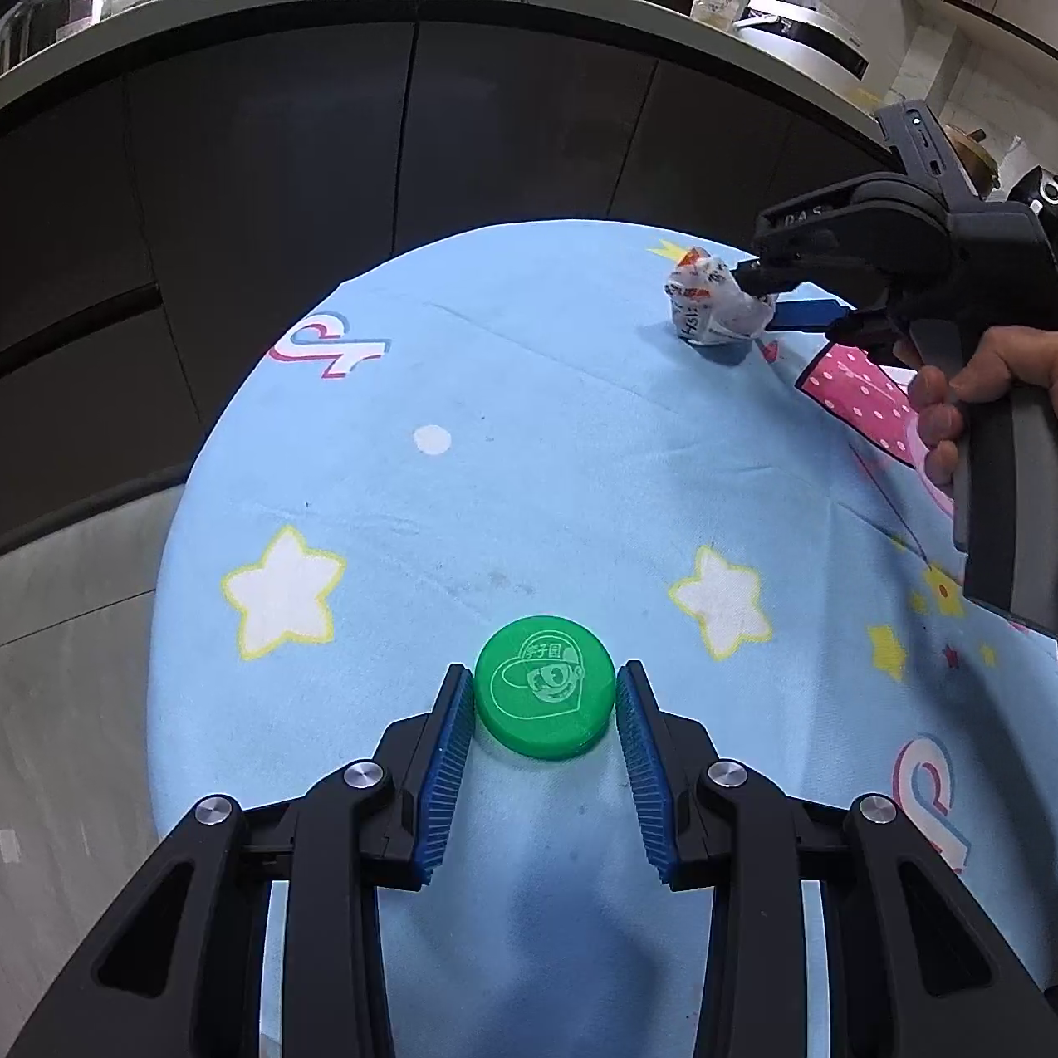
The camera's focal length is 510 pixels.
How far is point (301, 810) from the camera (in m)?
0.064
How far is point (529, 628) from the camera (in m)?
0.129
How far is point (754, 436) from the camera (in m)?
0.211
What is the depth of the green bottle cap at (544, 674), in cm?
12.8
